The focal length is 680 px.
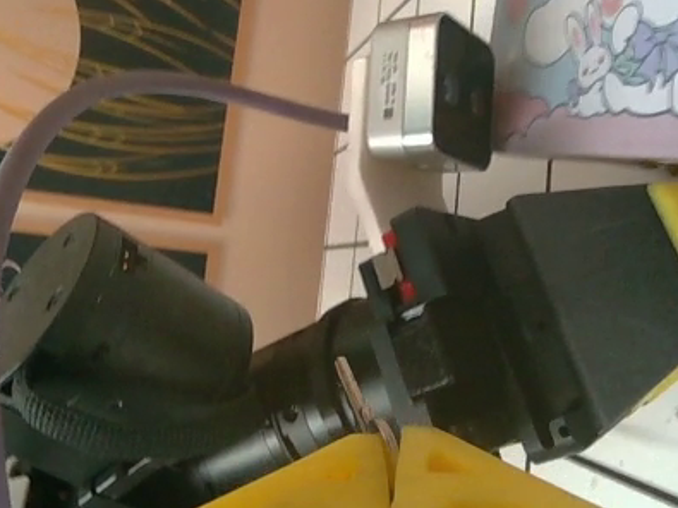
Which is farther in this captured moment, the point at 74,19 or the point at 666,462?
the point at 74,19

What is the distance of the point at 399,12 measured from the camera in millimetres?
566

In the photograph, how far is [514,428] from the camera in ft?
0.56

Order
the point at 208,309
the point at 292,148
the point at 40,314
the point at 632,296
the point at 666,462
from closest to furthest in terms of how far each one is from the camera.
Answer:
the point at 632,296 → the point at 40,314 → the point at 208,309 → the point at 666,462 → the point at 292,148

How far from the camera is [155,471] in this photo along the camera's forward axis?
229 millimetres

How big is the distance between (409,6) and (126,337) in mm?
438

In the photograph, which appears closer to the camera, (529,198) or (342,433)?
(529,198)

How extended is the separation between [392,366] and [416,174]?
0.07 meters

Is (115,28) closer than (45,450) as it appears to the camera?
No

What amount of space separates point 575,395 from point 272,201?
633mm

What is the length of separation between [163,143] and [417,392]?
25.34 inches

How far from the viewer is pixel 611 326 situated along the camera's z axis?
0.15m

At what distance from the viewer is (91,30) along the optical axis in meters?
0.73

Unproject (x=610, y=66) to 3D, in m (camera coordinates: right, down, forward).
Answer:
(0.068, -0.047, 0.165)

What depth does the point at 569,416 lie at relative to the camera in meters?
0.16

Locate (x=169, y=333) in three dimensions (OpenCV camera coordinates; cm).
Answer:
(-4.6, 2.1, 18.8)

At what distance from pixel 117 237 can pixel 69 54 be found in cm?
61.7

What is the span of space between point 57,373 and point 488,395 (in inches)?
4.23

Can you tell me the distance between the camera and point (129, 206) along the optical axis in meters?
0.74

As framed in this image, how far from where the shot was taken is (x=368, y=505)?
0.235 feet

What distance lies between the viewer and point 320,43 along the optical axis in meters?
0.79

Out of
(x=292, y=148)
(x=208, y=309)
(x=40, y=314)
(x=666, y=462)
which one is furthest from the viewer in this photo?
(x=292, y=148)

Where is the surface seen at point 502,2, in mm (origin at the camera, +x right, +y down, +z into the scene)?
(53, -82, 215)
